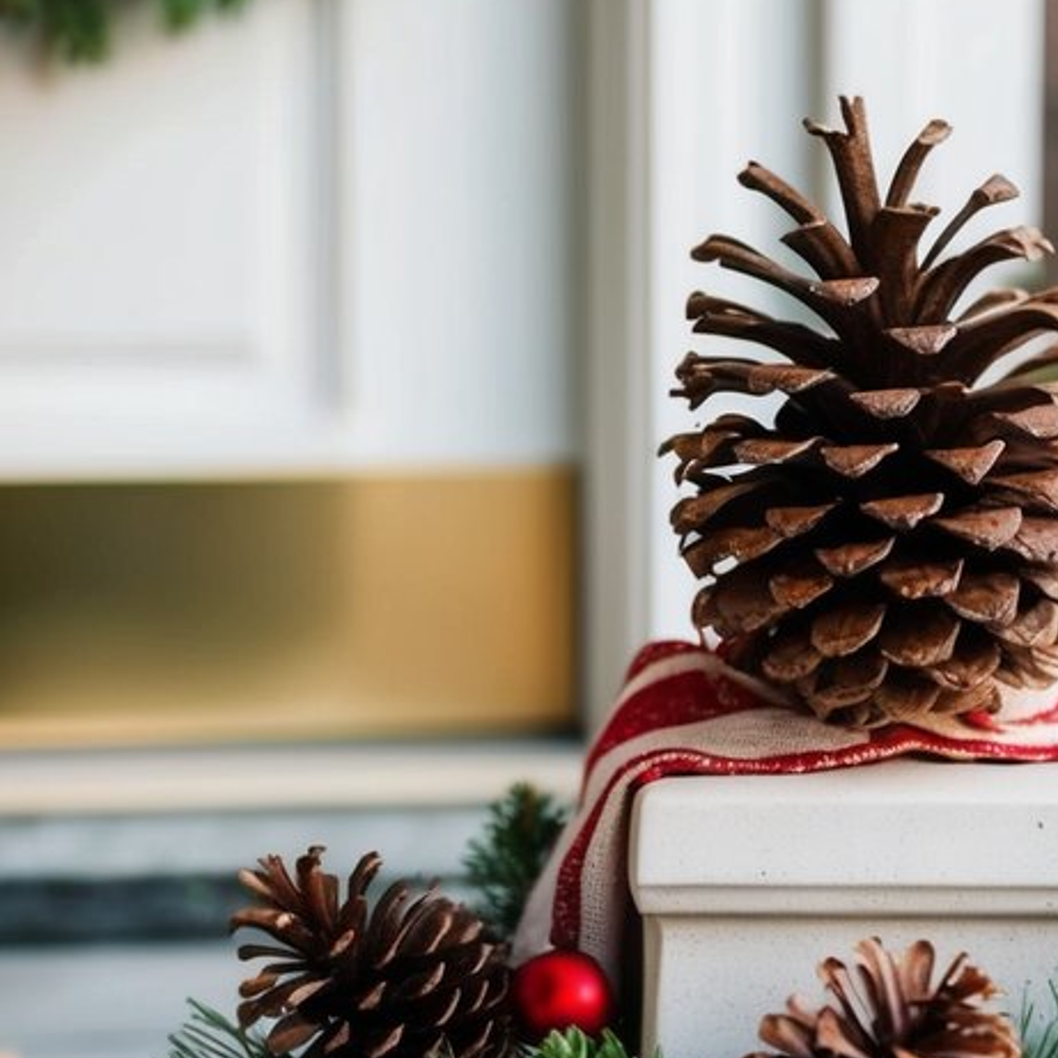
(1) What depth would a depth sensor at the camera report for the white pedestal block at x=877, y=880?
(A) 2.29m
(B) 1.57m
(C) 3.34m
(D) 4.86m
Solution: B
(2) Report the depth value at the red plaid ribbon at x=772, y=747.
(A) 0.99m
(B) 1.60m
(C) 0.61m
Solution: B
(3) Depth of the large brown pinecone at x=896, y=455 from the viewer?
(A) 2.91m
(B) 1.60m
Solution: B
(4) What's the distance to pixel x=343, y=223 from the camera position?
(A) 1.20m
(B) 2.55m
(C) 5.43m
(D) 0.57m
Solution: B
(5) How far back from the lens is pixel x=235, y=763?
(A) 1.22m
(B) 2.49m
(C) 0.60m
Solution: B
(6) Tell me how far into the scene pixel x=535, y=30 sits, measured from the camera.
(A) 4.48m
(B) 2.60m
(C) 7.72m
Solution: B
